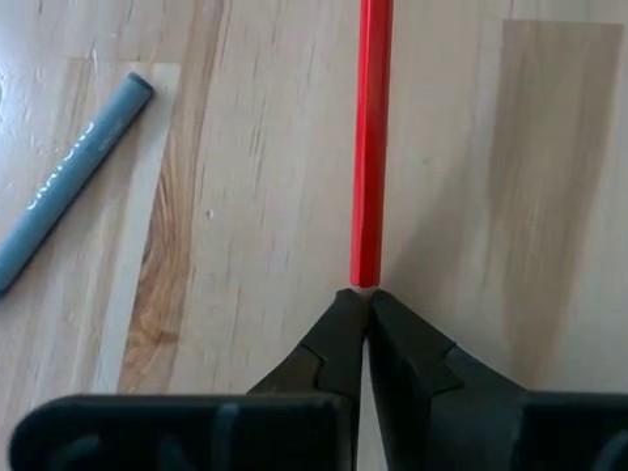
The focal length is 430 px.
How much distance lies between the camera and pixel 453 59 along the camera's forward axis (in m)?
0.116

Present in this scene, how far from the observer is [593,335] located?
0.098m

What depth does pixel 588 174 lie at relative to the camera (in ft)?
0.343

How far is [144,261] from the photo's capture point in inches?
4.80

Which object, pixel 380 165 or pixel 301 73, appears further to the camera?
pixel 301 73

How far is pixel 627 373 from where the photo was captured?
0.313 feet

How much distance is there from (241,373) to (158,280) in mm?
35

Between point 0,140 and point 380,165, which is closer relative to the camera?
point 380,165

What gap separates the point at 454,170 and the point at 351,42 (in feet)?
0.158

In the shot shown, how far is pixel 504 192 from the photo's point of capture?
4.23 inches

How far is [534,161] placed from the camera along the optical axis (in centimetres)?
10.8

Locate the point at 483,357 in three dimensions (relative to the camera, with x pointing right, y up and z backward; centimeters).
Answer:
(4.2, -3.0, -10.2)

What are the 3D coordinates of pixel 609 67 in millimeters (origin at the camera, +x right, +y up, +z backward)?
(78, 44, -108)

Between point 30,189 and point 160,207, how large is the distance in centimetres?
4.4

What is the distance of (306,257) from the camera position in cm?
11.4

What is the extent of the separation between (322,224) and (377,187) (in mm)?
22
